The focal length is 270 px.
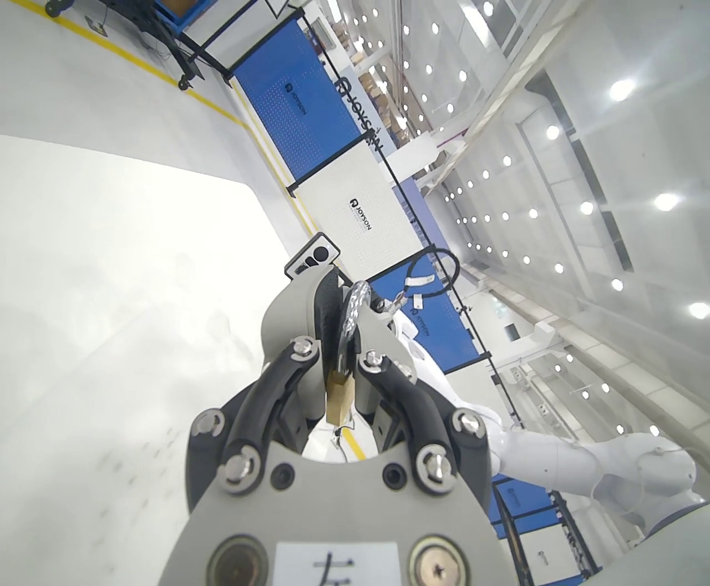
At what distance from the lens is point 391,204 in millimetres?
2939

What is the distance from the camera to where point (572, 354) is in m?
6.793

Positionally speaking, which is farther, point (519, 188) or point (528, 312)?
point (528, 312)

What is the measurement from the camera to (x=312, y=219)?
10.649 feet

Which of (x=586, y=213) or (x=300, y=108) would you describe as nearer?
(x=300, y=108)

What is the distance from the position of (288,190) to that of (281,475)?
3.316m

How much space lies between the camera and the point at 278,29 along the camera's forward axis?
103.02 inches

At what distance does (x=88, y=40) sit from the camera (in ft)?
4.085

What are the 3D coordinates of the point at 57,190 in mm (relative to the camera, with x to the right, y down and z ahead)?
(-308, -111, 260)

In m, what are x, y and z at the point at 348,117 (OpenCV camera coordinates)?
(0.034, -1.874, 2.772)

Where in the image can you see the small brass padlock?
[339, 397]

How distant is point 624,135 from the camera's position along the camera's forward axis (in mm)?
4451

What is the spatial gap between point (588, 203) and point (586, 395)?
15.738ft

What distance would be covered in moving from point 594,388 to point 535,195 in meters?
5.083

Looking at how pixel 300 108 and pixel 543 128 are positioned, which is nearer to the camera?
pixel 300 108

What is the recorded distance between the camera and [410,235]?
299.1 centimetres

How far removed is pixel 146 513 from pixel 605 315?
30.725ft

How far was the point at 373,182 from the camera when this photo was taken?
2910 mm
